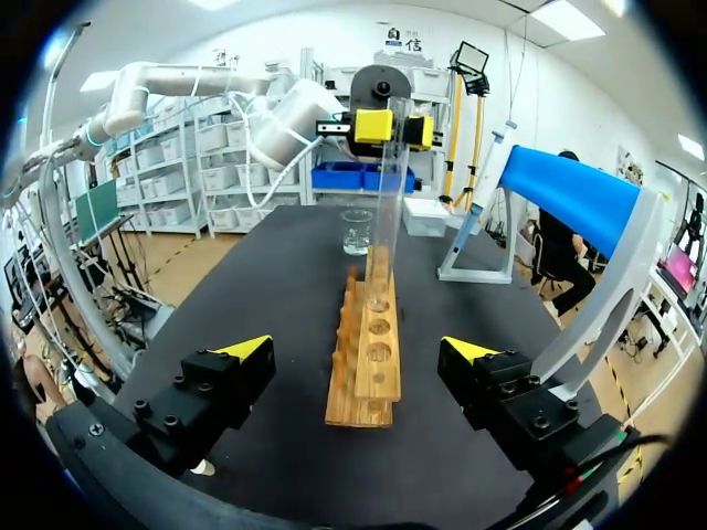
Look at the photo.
How far into the scene is point (492, 261), counting from the camera (m)?
0.485 m.

am i right that point (214, 203) is further from camera than point (420, 254)
Yes.

Depth reading at point (371, 417) (m)?
0.193 m.

What depth does the camera see point (450, 172) at (m)?
1.602 m.

